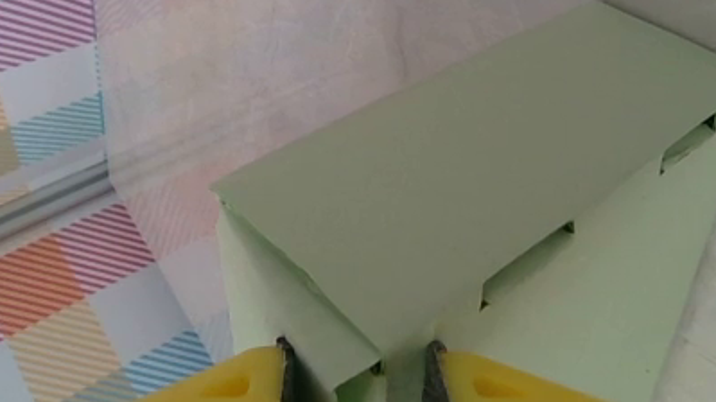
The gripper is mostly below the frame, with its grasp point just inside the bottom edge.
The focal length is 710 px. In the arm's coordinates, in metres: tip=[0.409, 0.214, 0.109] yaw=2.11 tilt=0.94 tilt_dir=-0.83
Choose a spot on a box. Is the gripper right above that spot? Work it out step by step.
Box: pixel (488, 173)
Going straight down, the gripper lands at: (509, 289)
Gap right in the picture ≈ -0.012 m
Gap up in the picture ≈ 0.012 m
Picture right, in the arm's axes = (cos(yaw), sin(yaw)) = (cos(2.11), sin(2.11)) = (-0.513, 0.858)
Picture up, in the arm's axes = (-sin(yaw), cos(yaw)) = (-0.858, -0.513)
Move = gap right · picture right + gap up · picture up = -0.012 · (-0.513, 0.858) + 0.012 · (-0.858, -0.513) = (-0.004, -0.016) m
Goal = tip + move = (0.409, 0.214) + (-0.004, -0.016) = (0.405, 0.198) m
Distance to move = √((-0.004)² + (-0.016)²) = 0.016 m
Lined up (within 0.02 m)? 0.016 < 0.02, so yes
